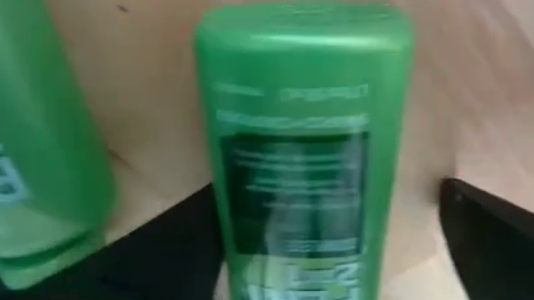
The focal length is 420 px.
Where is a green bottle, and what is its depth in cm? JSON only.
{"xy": [298, 160], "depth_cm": 7.4}
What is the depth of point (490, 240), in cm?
8.3
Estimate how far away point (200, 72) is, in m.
0.07
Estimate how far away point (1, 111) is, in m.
0.08
